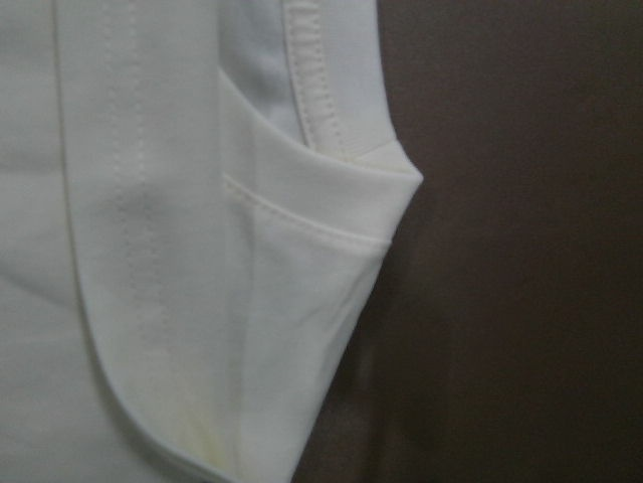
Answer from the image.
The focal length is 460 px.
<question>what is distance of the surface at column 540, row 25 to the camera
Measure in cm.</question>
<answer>Around 15.5 cm.</answer>
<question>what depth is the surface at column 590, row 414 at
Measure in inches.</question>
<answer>It's about 7.1 in away.</answer>
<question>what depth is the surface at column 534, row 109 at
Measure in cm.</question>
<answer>About 15.8 cm.</answer>
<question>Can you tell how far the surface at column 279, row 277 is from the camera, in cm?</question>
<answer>Close to 13.9 cm.</answer>
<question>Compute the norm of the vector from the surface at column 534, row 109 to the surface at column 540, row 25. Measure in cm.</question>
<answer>Looks like 2.7 cm.</answer>
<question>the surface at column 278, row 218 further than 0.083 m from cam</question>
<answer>yes</answer>
